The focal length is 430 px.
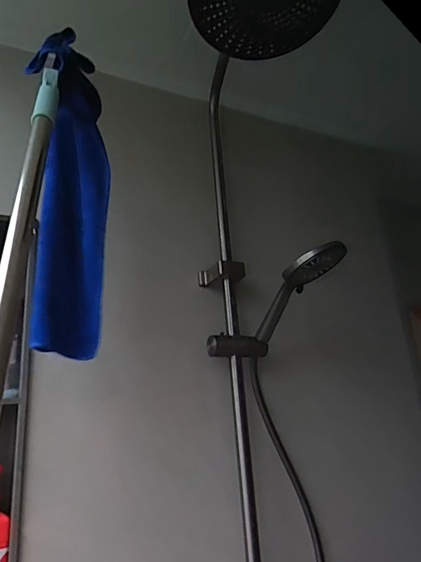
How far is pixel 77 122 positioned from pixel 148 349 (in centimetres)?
41.9

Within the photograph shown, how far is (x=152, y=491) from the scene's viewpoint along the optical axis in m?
0.750

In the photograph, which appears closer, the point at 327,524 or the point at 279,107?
the point at 279,107

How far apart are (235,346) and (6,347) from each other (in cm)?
49.1

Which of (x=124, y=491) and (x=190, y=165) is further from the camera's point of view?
(x=190, y=165)

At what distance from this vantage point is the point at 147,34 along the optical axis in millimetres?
894

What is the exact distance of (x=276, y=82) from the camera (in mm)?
1022

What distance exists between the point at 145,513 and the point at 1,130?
73.3 centimetres

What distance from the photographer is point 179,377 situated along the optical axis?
31.50 inches

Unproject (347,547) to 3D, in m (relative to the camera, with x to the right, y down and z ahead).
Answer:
(0.385, 0.747, 1.218)

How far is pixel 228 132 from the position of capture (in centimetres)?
113.2

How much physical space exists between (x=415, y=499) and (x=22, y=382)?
39.06 inches

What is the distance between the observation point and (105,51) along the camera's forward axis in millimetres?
907

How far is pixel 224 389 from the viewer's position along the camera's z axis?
2.502 ft

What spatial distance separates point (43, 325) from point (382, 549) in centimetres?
116.4

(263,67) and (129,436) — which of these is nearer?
(129,436)

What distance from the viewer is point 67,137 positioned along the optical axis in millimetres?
642

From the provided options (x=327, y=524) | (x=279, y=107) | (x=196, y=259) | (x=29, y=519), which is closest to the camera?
(x=29, y=519)

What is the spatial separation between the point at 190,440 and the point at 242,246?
0.524 m

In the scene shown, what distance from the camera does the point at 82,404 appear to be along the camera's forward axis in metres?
0.794

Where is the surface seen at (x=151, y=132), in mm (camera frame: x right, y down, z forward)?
(-131, -329, 962)

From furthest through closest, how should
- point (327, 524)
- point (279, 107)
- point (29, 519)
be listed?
point (327, 524) → point (279, 107) → point (29, 519)

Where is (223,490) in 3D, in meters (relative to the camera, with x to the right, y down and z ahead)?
(0.022, 0.349, 0.723)
